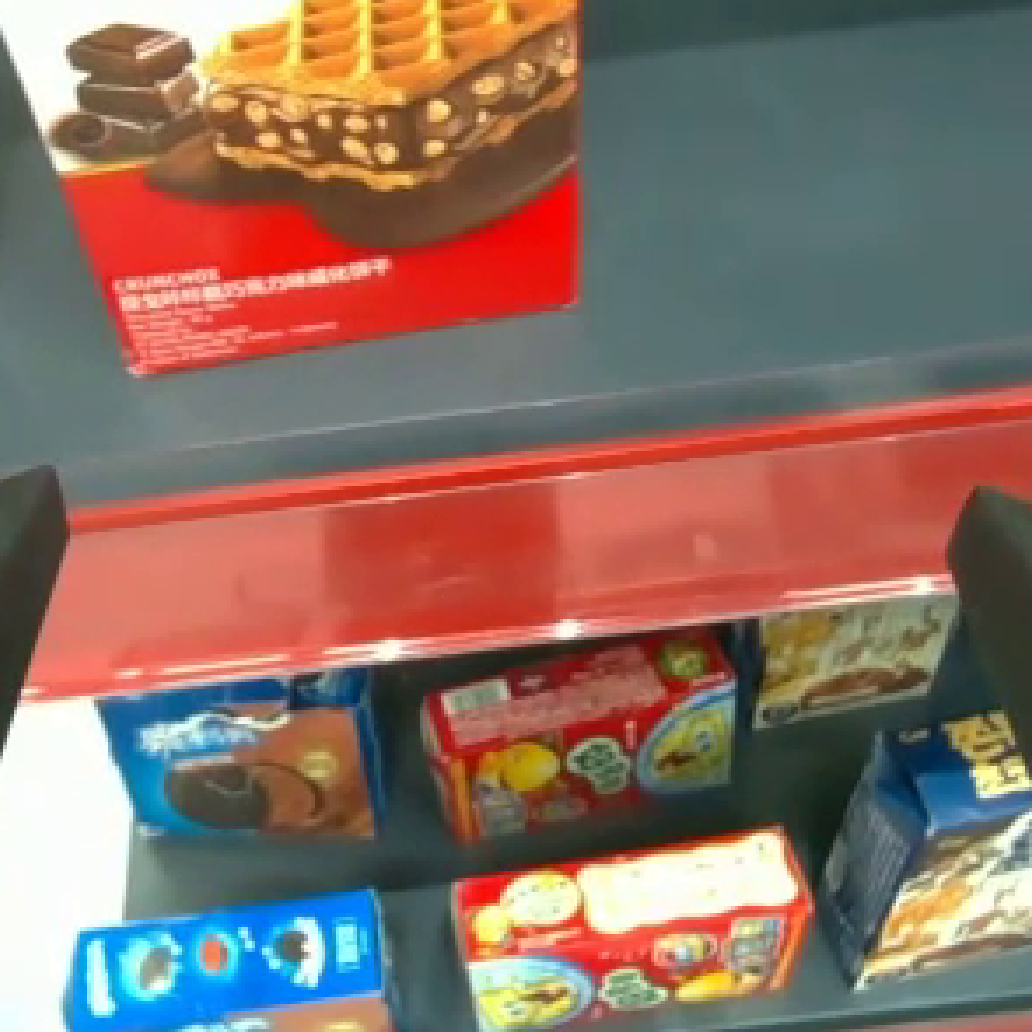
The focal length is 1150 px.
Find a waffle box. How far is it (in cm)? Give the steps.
Position in the image: (302, 96)
Endpoints: (50, 157), (575, 157)
Size in pixels = 575 - 50 = 525 px
Actual size ~ 9.1 cm
Distance from the camera = focal length * actual size / size in pixels = 1150 * 9.1 / 525 = 19.9 cm
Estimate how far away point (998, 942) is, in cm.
49.6
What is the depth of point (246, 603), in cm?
21.6
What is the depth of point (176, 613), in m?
0.217
